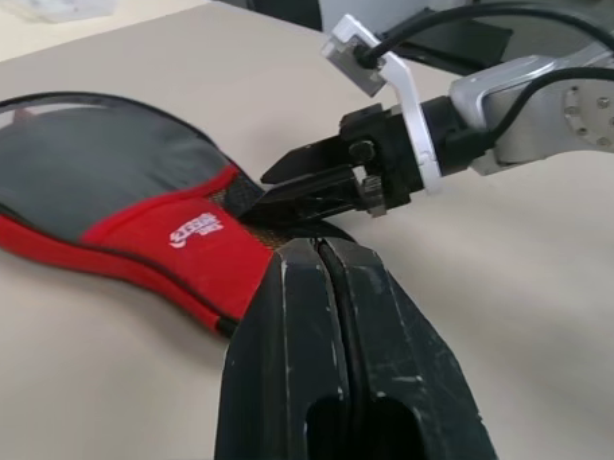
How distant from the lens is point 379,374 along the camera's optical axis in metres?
0.063

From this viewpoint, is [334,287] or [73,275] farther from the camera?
[73,275]

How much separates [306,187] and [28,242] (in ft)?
0.515

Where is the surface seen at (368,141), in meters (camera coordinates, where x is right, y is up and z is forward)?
(0.034, 0.049, 0.300)

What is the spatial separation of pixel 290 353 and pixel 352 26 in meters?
0.256

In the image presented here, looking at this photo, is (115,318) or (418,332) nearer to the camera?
(418,332)

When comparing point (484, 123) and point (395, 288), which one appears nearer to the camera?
point (395, 288)

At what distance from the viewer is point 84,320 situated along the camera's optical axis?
255mm

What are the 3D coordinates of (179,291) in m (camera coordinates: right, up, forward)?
(-0.063, -0.030, 0.260)

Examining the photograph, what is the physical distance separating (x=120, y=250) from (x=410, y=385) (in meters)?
0.237

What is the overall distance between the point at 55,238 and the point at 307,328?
0.246 m

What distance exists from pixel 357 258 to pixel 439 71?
0.648m

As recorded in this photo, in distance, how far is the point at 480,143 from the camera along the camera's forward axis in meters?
0.296

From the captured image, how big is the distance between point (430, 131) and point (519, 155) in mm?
52

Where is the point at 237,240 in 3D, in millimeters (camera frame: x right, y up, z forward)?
(-38, -6, 289)

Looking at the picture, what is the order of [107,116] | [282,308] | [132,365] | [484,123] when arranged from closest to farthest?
[282,308] < [132,365] < [484,123] < [107,116]

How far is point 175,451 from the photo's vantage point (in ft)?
0.697

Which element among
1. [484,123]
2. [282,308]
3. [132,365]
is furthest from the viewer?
[484,123]

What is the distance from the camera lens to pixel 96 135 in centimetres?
36.8

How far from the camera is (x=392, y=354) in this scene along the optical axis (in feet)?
0.215

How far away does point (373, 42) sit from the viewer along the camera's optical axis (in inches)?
11.26

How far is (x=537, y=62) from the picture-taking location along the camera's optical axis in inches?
11.70

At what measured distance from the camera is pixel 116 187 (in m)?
0.324
